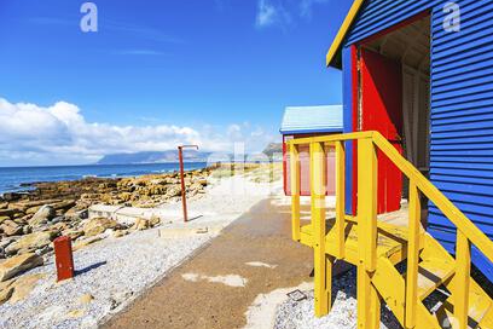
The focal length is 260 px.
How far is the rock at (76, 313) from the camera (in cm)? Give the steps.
Edges: (67, 313), (83, 313)
Actual span ≈ 21.9 cm
Apparent span = 83 - 67 = 16 px
Distance = focal length · actual span / apparent span = 260 · 21.9 / 16 = 355.9 cm
